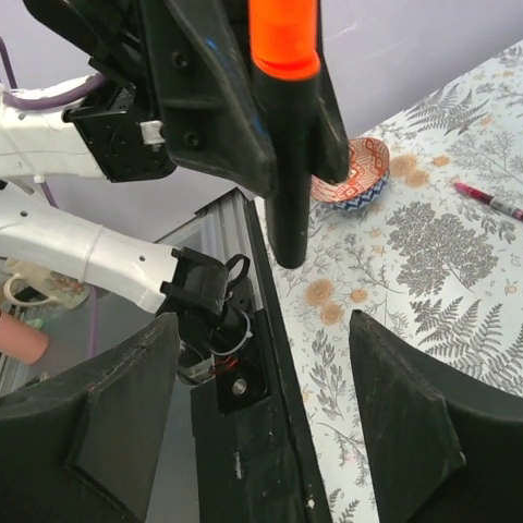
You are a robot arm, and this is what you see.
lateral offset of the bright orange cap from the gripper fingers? To be in line with the bright orange cap, the fingertips should slide 0.4 cm right.
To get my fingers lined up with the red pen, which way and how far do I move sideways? I need to move sideways to line up with the red pen, and the move is 24.4 cm right.
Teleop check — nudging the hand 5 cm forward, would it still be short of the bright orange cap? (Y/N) N
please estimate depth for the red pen The distance from the camera to the red pen is 49.6 cm.
